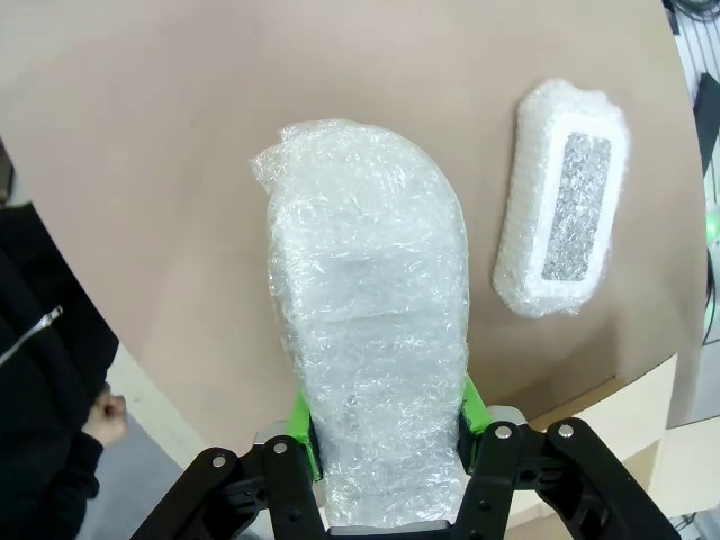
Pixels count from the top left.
(1) Looking at this photo, what's the depth of the spot at (110, 298) (cm)? Number only.
Solution: 32.3
(2) Looking at this photo, what's the depth of the spot at (300, 27) (cm)? Number only.
Solution: 24.6
(3) Looking at this photo, what's the depth of the spot at (315, 64) (cm)? Number only.
Solution: 25.8
(4) Looking at this photo, what's the depth of the spot at (334, 84) (cm)? Number only.
Solution: 26.4
